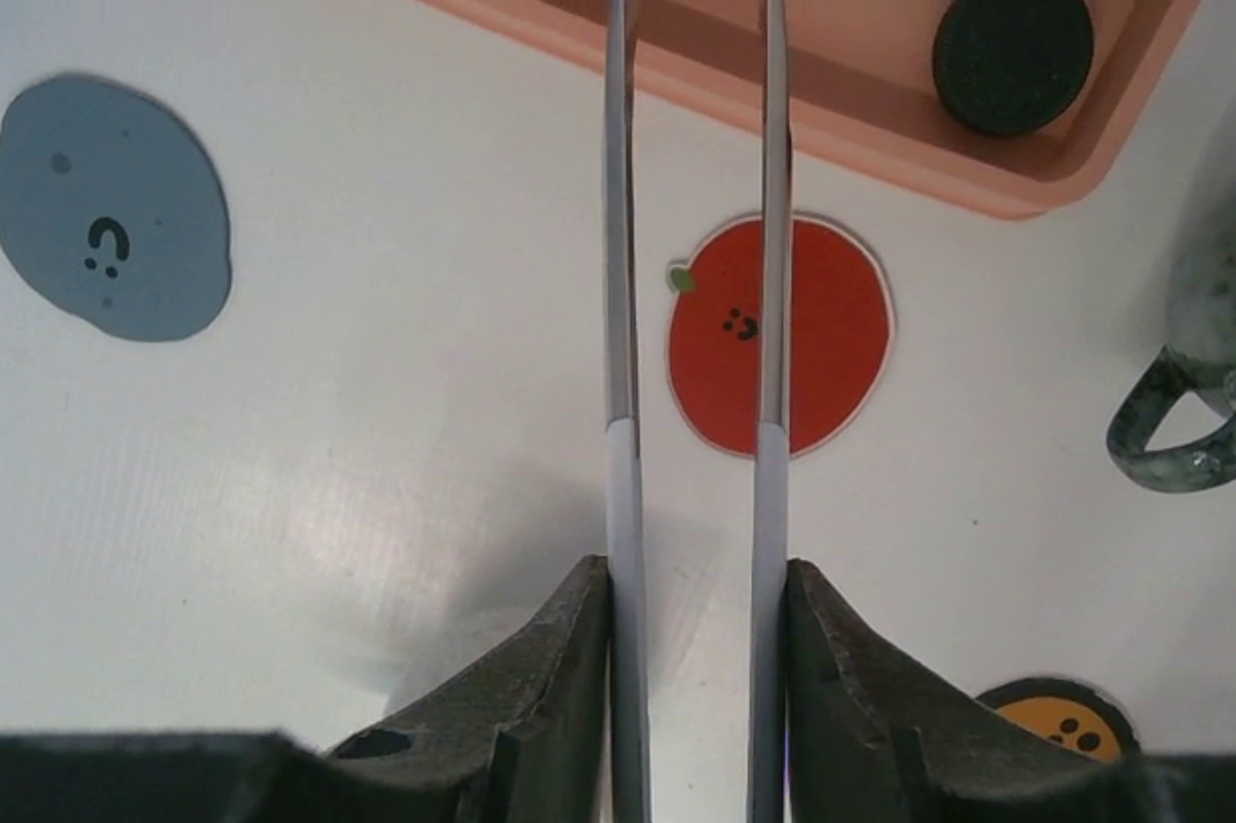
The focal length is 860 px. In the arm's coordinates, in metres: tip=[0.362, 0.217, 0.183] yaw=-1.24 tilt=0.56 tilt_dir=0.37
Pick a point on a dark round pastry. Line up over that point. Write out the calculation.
Dark round pastry: at (1017, 42)
Where the gripper would land: (716, 367)
Error right in the picture ~ 0.089 m
Error up in the picture ~ 0.104 m
Picture right, in the arm's axes = (cos(yaw), sin(yaw)) = (cos(-1.24), sin(-1.24)) = (0.325, -0.946)
Picture up, in the arm's axes = (-sin(yaw), cos(yaw)) = (0.946, 0.325)
Move = error right * picture right + error up * picture up = 0.089 * (0.325, -0.946) + 0.104 * (0.946, 0.325) = (0.127, -0.050) m
New position = tip + move = (0.362, 0.217) + (0.127, -0.050) = (0.489, 0.167) m
Length of the move = sqrt(0.127**2 + (-0.050)**2) = 0.136 m
Lined up before moving (within 0.02 m)? 0.136 >= 0.02, so no
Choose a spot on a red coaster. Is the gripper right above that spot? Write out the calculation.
Red coaster: at (842, 297)
Where the gripper would land: (716, 367)
Error right in the picture ~ 0.044 m
Error up in the picture ~ 0.026 m
Picture right, in the arm's axes = (cos(yaw), sin(yaw)) = (cos(-1.24), sin(-1.24)) = (0.325, -0.946)
Picture up, in the arm's axes = (-sin(yaw), cos(yaw)) = (0.946, 0.325)
Move = error right * picture right + error up * picture up = 0.044 * (0.325, -0.946) + 0.026 * (0.946, 0.325) = (0.039, -0.033) m
New position = tip + move = (0.362, 0.217) + (0.039, -0.033) = (0.401, 0.184) m
Length of the move = sqrt(0.039**2 + (-0.033)**2) = 0.051 m
Lined up (within 0.02 m)? 0.051 >= 0.02, so no
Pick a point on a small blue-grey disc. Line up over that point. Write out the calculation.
Small blue-grey disc: at (108, 188)
Where the gripper would land: (716, 367)
Error right in the picture ~ -0.212 m
Error up in the picture ~ 0.063 m
Picture right, in the arm's axes = (cos(yaw), sin(yaw)) = (cos(-1.24), sin(-1.24)) = (0.325, -0.946)
Picture up, in the arm's axes = (-sin(yaw), cos(yaw)) = (0.946, 0.325)
Move = error right * picture right + error up * picture up = -0.212 * (0.325, -0.946) + 0.063 * (0.946, 0.325) = (-0.009, 0.221) m
New position = tip + move = (0.362, 0.217) + (-0.009, 0.221) = (0.353, 0.438) m
Length of the move = sqrt((-0.009)**2 + 0.221**2) = 0.221 m
Lined up before moving (within 0.02 m)? 0.221 >= 0.02, so no
